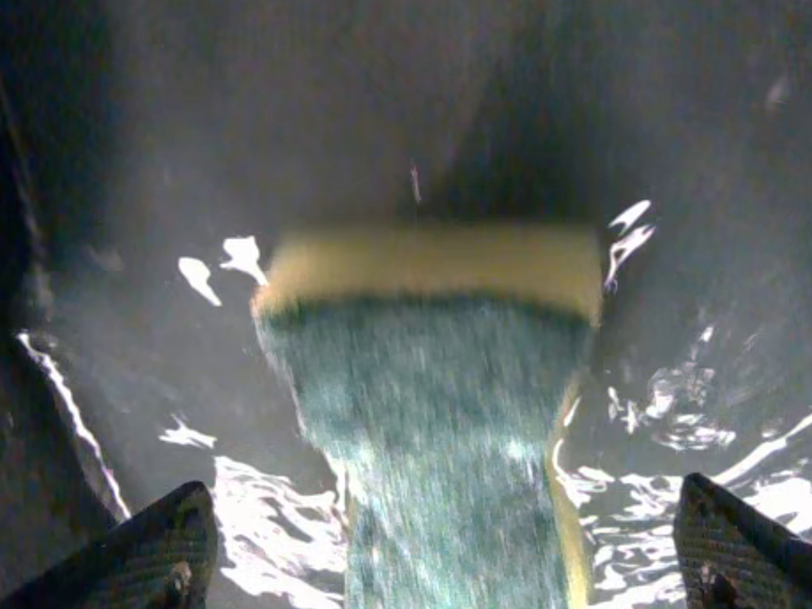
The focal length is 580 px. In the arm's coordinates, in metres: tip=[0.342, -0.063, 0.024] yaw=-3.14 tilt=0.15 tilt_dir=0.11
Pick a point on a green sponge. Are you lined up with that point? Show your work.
Green sponge: at (432, 413)
Where the gripper would land: (451, 476)
Offset right in the image ≈ -0.004 m
Offset up in the image ≈ 0.013 m
Image right, in the arm's axes = (cos(yaw), sin(yaw)) = (cos(-3.14), sin(-3.14)) = (-1.000, -0.002)
Image up, in the arm's axes = (-sin(yaw), cos(yaw)) = (0.002, -1.000)
Move = offset right * image right + offset up * image up = -0.004 * (-1.000, -0.002) + 0.013 * (0.002, -1.000) = (0.004, -0.013) m
Goal = tip + move = (0.342, -0.063) + (0.004, -0.013) = (0.346, -0.076) m
Length of the move = sqrt(0.004^2 + (-0.013)^2) = 0.014 m
Lined up (within 0.02 m)? 0.014 < 0.02, so yes
